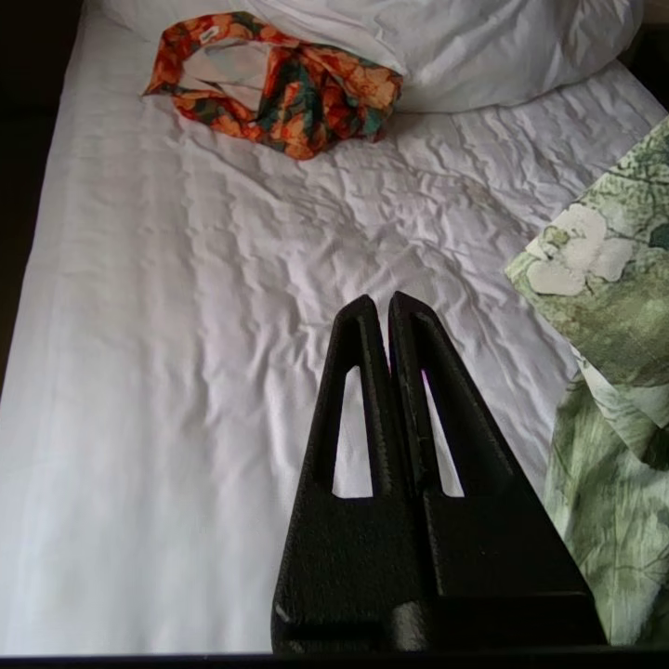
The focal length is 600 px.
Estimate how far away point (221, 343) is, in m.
0.741
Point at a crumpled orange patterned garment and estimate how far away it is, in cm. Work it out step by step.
Position in the image: (277, 79)
Opposite edges: (252, 140), (292, 36)
Size in the image = sqrt((292 - 252)^2 + (140 - 36)^2) = 111 px
Real size ≈ 18.9 cm
Distance = focal length * real size / size in the image = 600 * 18.9 / 111 = 102.2 cm
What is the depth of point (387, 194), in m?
0.960
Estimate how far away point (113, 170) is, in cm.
94.6
